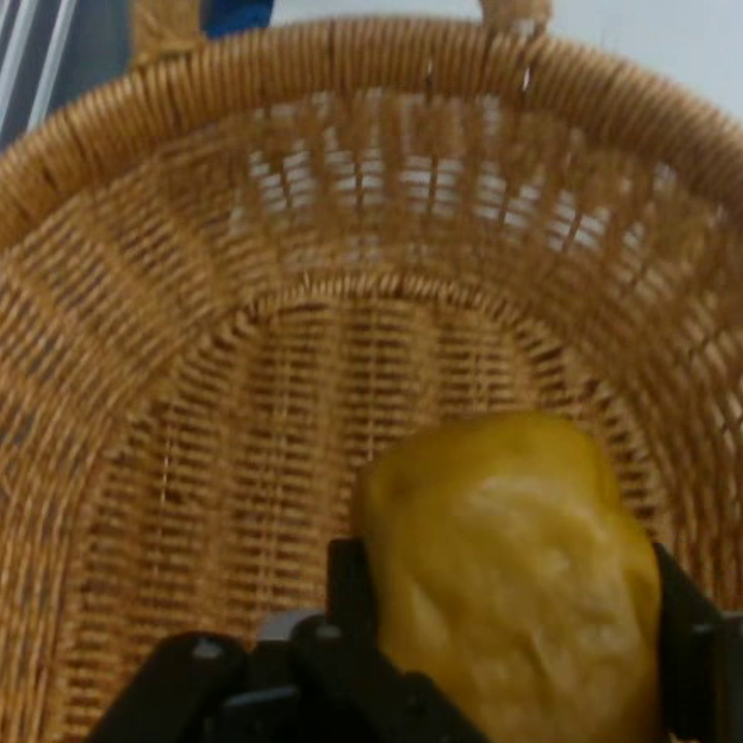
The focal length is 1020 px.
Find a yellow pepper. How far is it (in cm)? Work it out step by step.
Position in the image: (519, 579)
Edge pixels: (376, 583), (661, 580)
Size in the image = sqrt((661 - 376)^2 + (583 - 580)^2) = 285 px
Actual size ≈ 4.2 cm
Distance = focal length * actual size / size in the image = 1020 * 4.2 / 285 = 15.0 cm
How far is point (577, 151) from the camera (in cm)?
27.0
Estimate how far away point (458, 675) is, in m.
0.145
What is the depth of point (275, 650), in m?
0.140
